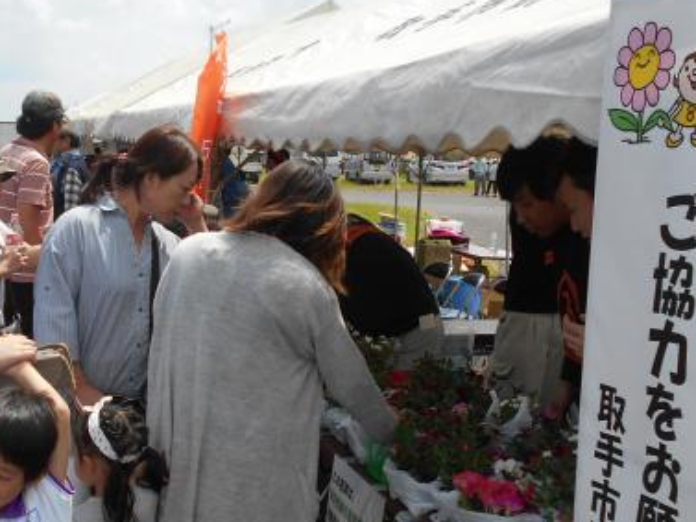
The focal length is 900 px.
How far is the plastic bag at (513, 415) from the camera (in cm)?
334.3
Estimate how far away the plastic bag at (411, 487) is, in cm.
290.2
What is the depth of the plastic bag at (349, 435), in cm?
366.1
